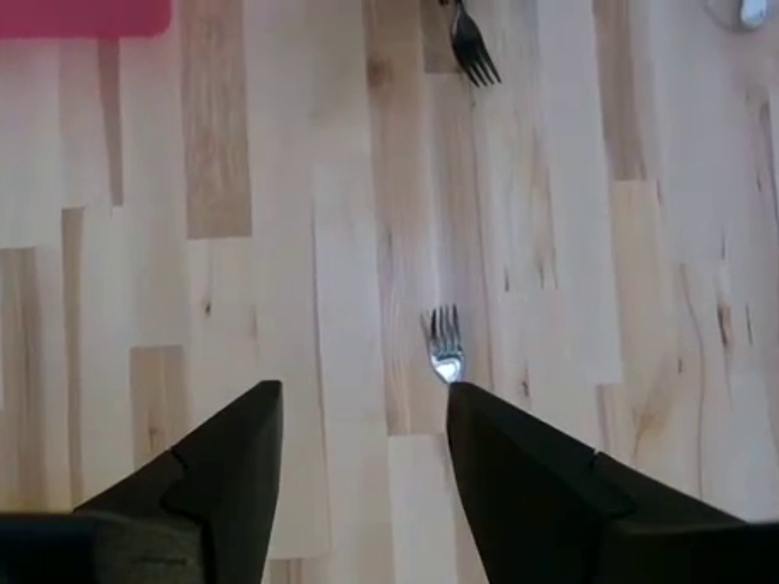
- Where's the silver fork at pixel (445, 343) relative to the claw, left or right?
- right
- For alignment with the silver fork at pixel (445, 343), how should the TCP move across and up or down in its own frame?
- right by 8.3 cm, down by 10.7 cm
